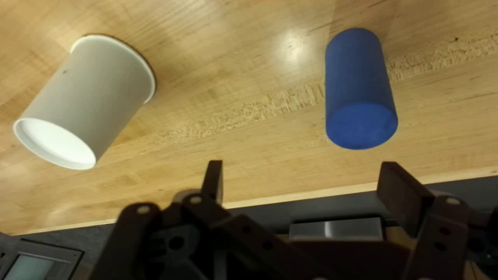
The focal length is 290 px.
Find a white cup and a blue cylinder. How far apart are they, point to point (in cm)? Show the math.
White cup: pixel (86, 101), depth: about 20.3 cm
Blue cylinder: pixel (360, 89), depth: about 14.9 cm
Offset across the image: about 17.4 cm
Depth offset = 20.3 - 14.9 = 5.4 cm
Distance = sqrt(offset across the image^2 + depth offset^2) = sqrt(17.4^2 + 5.4^2) = 18.2 cm
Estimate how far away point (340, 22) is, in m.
0.191
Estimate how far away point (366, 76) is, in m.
0.156
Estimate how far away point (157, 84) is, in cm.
26.4
